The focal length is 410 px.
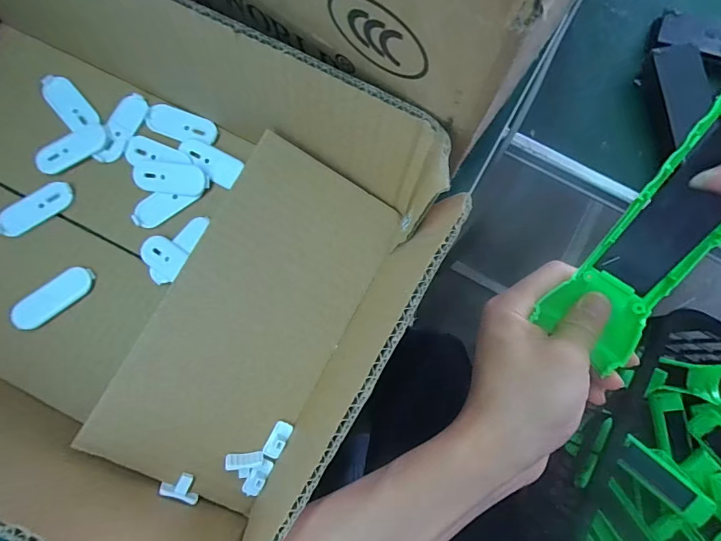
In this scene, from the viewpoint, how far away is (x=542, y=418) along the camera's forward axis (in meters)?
0.200

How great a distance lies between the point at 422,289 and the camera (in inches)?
6.88

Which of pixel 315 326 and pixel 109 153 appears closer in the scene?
pixel 315 326

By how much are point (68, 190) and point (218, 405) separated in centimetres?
17.5

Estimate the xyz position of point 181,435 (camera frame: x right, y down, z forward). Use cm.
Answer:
(-9.6, 8.8, 22.2)

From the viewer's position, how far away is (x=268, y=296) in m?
0.237

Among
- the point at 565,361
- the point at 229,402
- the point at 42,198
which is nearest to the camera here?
the point at 565,361

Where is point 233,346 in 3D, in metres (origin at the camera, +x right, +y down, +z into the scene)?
(-0.070, 0.042, 0.230)

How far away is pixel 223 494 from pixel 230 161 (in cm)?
19.5

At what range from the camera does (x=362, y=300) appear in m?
0.249

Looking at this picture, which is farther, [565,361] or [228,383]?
[228,383]

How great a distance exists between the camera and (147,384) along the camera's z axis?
0.713 feet

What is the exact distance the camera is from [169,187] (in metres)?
0.267

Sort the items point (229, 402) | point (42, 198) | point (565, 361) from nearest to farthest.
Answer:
point (565, 361)
point (229, 402)
point (42, 198)

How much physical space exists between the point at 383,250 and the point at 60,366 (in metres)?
0.217

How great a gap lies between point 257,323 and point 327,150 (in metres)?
0.108

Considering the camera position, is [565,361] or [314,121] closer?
[565,361]

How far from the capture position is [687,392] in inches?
22.92

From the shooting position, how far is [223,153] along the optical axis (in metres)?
0.268

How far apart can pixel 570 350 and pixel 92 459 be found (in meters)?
0.246

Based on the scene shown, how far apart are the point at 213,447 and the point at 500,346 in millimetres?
164

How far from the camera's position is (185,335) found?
222mm

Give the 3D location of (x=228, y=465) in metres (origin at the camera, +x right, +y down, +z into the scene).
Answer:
(-0.070, 0.103, 0.220)
